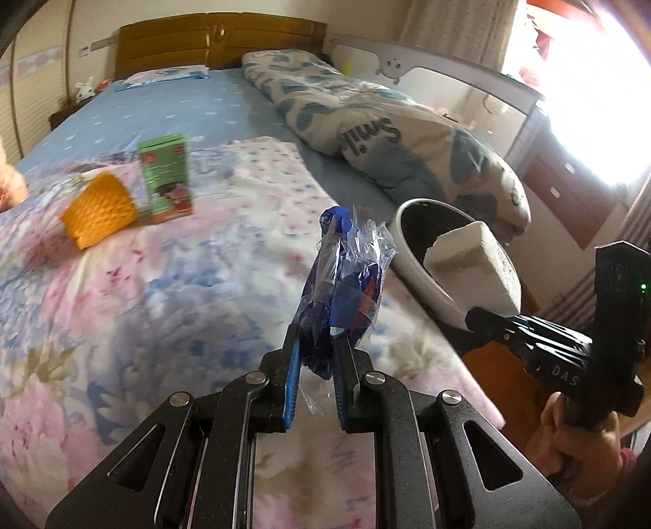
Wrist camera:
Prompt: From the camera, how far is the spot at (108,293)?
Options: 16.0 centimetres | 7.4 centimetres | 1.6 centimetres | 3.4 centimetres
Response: 16.0 centimetres

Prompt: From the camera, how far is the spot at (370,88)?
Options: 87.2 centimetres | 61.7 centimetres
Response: 87.2 centimetres

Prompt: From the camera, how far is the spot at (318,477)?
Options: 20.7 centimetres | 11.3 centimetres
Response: 11.3 centimetres

